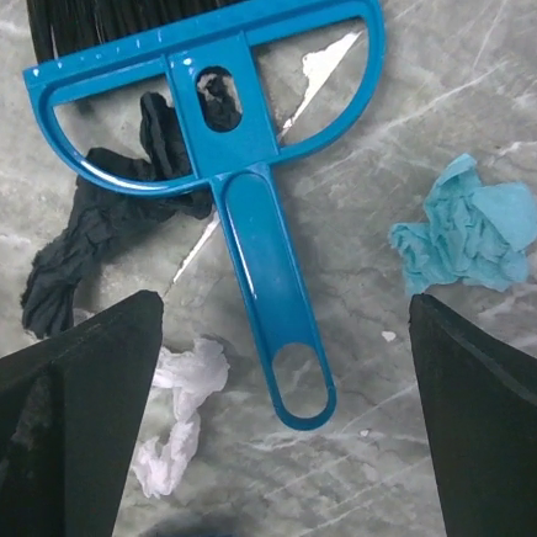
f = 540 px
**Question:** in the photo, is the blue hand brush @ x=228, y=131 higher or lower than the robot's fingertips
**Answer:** In the photo, the blue hand brush @ x=228, y=131 appears higher than the robot's fingertips.

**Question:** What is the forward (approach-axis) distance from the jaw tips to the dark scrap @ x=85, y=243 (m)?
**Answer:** Approx. 0.023 meters.

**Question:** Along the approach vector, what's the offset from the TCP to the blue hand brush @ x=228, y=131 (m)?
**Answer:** 0.044 meters or so.

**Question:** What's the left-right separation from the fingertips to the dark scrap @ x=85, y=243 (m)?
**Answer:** 0.061 meters left, roughly.

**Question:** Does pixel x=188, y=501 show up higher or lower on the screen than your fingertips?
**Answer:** In the camera image, pixel x=188, y=501 appears lower than the fingertips.

